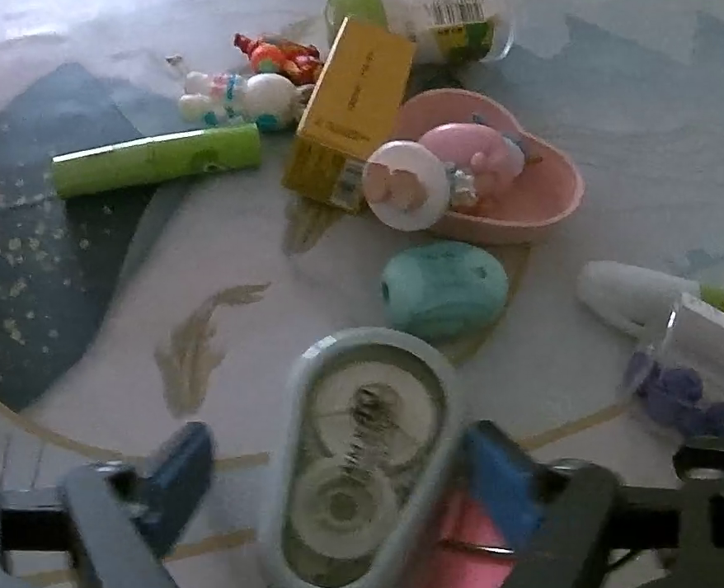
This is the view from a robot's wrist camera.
I want the depth gap: how far behind the spot at pixel (200, 466) is the spot at pixel (175, 338)? (in mm) Roughly is fine. Use a full sentence.
Relative to the spot at pixel (200, 466), the spot at pixel (175, 338) is further back by 57 mm.
What is the distance between the camera and the spot at pixel (506, 56)? (in mm) Roughly is fine. Use a full sentence.
The range from the camera to the spot at pixel (506, 56) is 299 mm.
What's the camera's distance to the spot at pixel (580, 223)? (in mm) Roughly is fine. Use a full sentence.
In camera coordinates, the spot at pixel (580, 223) has a depth of 232 mm.
I want to know how far the spot at pixel (243, 287) is from the camera. (in mm) Roughly is fine. Use a full sentence.
The camera sees the spot at pixel (243, 287) at a depth of 203 mm.
Which one's further back, the spot at pixel (49, 94) or the spot at pixel (310, 423)? Use a full sentence.
Of the pair the spot at pixel (49, 94) and the spot at pixel (310, 423), the one farther out is the spot at pixel (49, 94).
Distance from the spot at pixel (175, 338) to the spot at pixel (49, 94)? (in mm) Roughly is fine. Use a full sentence.
Going straight from the spot at pixel (49, 94) to the spot at pixel (175, 338) covers 163 mm.
